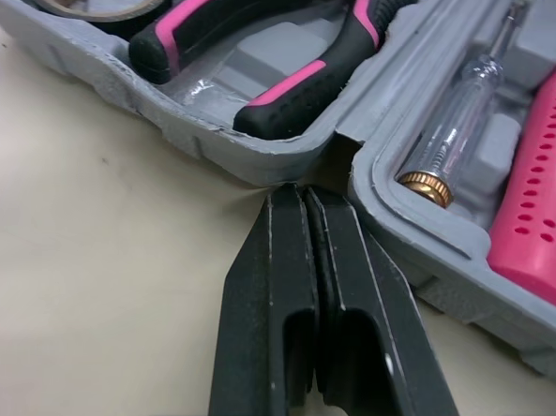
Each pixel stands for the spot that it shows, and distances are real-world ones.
The straight-line distance between the spot at (148, 305) and the spot at (143, 202) is 2.8cm.
From the lens, the spot at (143, 202) is about 9.9cm away.
The spot at (360, 28) lies at roughly 10.9cm from the camera.
The spot at (103, 382) has a depth from the camera of 7.7cm.
